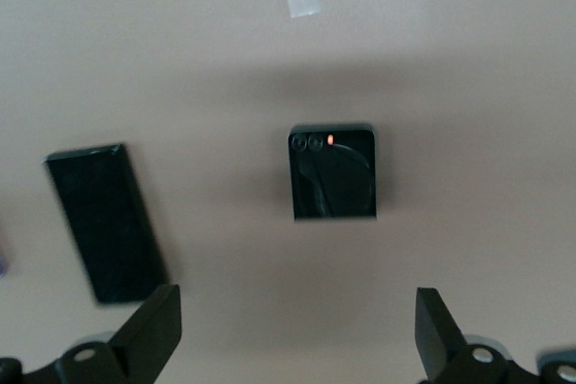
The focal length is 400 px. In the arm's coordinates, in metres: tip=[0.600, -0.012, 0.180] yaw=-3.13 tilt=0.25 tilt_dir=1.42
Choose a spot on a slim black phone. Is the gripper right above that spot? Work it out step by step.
Slim black phone: at (96, 184)
Going straight down, the gripper lands at: (320, 153)
Gap right in the image ≈ -0.196 m
Gap up in the image ≈ -0.031 m
Image right, in the arm's axes = (cos(yaw), sin(yaw)) = (cos(-3.13), sin(-3.13)) = (-1.000, -0.012)
Image up, in the arm's axes = (-sin(yaw), cos(yaw)) = (0.012, -1.000)
Move = gap right × image right + gap up × image up = -0.196 × (-1.000, -0.012) + (-0.031) × (0.012, -1.000) = (0.196, 0.033) m
Target = tip + move = (0.600, -0.012) + (0.196, 0.033) = (0.796, 0.021) m
Length of the move = √(0.196² + 0.033²) = 0.199 m
Lined up (within 0.02 m)? 0.199 ≥ 0.02, so no
